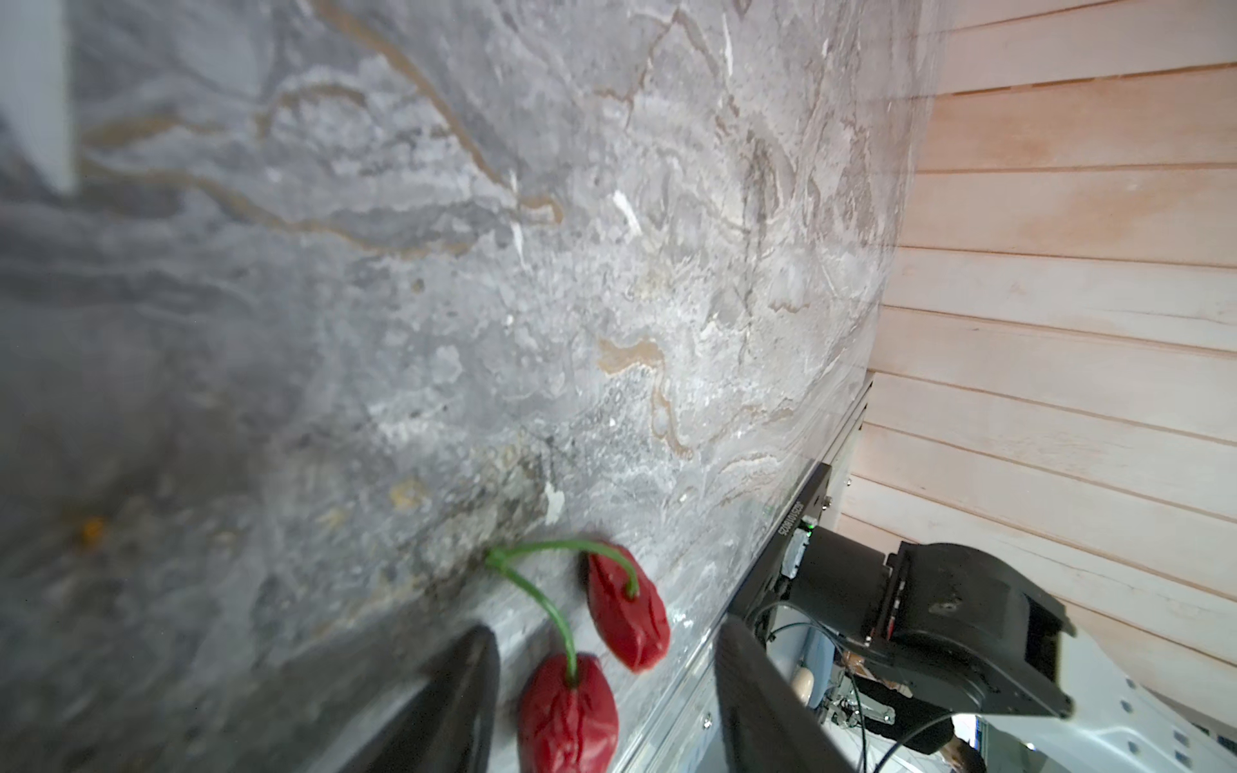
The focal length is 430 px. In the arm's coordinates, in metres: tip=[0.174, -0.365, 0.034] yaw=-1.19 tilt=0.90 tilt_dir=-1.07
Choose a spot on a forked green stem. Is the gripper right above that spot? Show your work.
Forked green stem: at (498, 556)
Spot straight below the gripper: (545, 608)
Offset right in the picture ≈ -0.010 m
Offset up in the picture ≈ 0.019 m
Picture right, in the arm's axes = (cos(yaw), sin(yaw)) = (cos(-1.19), sin(-1.19)) = (0.372, -0.928)
Picture up, in the arm's axes = (-sin(yaw), cos(yaw)) = (0.928, 0.372)
Move = offset right · picture right + offset up · picture up = -0.010 · (0.372, -0.928) + 0.019 · (0.928, 0.372) = (0.014, 0.016) m
Target = tip + move = (0.174, -0.365) + (0.014, 0.016) = (0.188, -0.349) m
Length of the move = √(0.014² + 0.016²) = 0.021 m
Lined up (within 0.02 m)? 0.021 ≥ 0.02, so no
